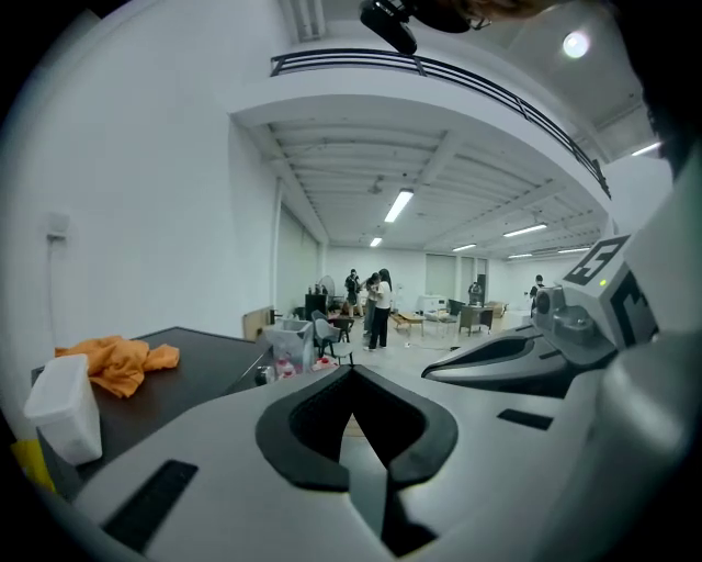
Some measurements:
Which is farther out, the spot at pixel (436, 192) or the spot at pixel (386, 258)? The spot at pixel (386, 258).
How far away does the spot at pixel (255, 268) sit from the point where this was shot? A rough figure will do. About 1.6 m.
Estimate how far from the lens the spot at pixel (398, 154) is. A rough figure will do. About 1.7 m.
